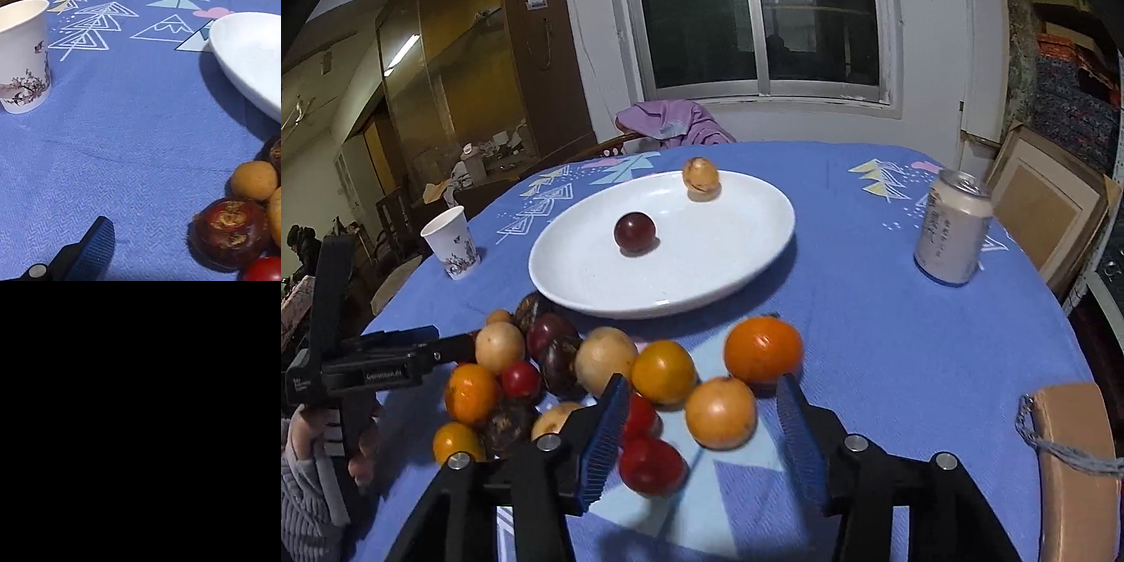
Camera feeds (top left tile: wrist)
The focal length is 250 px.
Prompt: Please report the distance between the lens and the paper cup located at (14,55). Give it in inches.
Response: About 7 in.

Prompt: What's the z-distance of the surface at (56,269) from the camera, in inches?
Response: About 3 in.

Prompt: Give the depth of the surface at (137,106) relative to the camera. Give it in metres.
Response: About 0.20 m.

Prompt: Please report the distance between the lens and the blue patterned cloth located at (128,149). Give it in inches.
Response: About 7 in.

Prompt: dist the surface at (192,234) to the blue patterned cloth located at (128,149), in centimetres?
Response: About 8 cm.

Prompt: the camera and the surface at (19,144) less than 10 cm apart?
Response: No.

